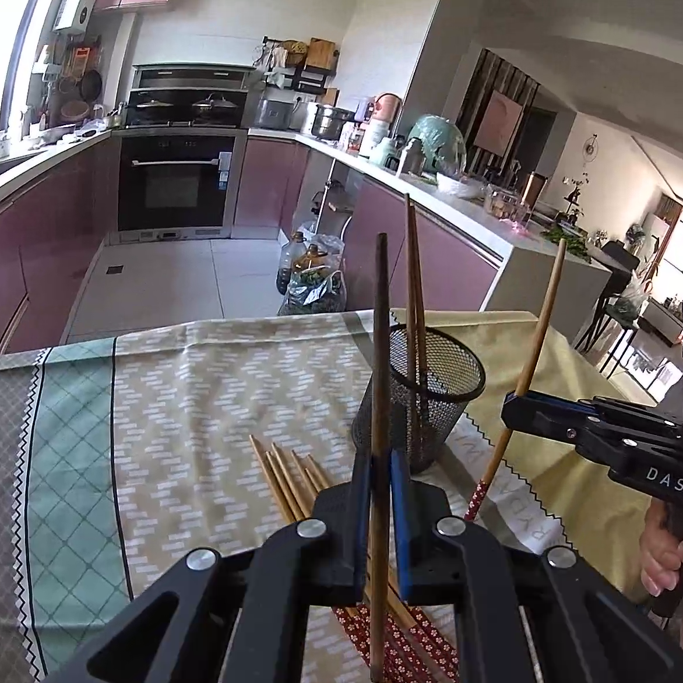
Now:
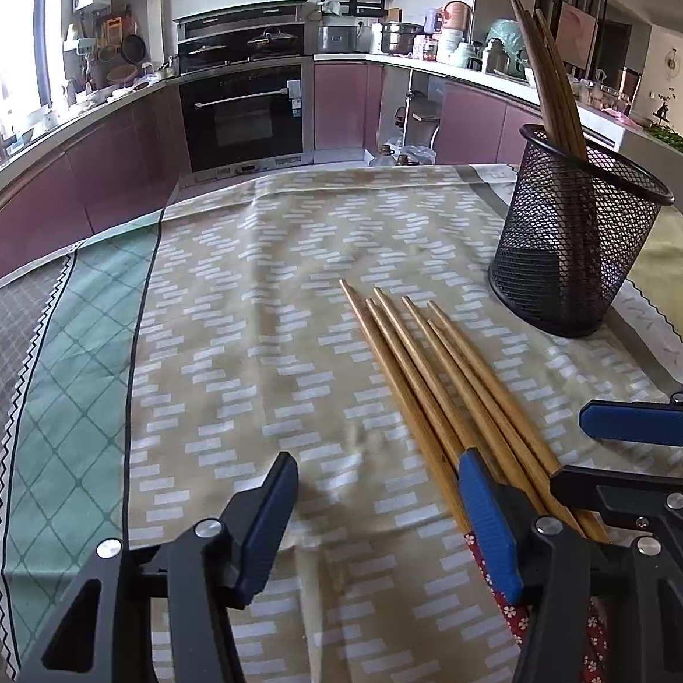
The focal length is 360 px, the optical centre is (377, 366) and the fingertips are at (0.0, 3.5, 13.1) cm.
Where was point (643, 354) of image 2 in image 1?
[464, 481]
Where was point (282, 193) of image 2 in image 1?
[207, 343]
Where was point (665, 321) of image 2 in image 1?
[494, 451]
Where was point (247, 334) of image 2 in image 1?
[192, 474]
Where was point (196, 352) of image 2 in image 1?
[158, 483]
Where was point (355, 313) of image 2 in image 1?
[259, 462]
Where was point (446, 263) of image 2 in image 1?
[322, 420]
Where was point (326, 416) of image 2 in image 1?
[244, 531]
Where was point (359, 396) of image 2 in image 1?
[263, 519]
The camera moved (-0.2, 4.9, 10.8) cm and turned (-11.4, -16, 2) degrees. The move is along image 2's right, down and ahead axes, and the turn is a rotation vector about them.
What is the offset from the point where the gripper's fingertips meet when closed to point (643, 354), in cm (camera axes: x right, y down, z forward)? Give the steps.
Match in image 1: (464, 481)
Lens distortion: too large to triangulate
Estimated depth: about 18.1 cm
Right of the camera: about 16.7 cm
Down from the camera: about -0.8 cm
From the fingertips = (right, down, depth) - fingertips = (16.7, -0.8, 18.1) - (0.0, 3.5, 13.1) = (16.7, -4.3, 5.0) cm
Between the fingers? no
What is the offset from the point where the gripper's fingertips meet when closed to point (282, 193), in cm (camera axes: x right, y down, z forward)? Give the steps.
Match in image 1: (207, 343)
Lens distortion: too large to triangulate
Estimated depth: about 25.7 cm
Right of the camera: about -7.6 cm
Down from the camera: about -13.8 cm
From the fingertips = (right, down, depth) - fingertips = (-7.6, -13.8, 25.7) - (0.0, 3.5, 13.1) = (-7.6, -17.3, 12.6) cm
Between the fingers? no
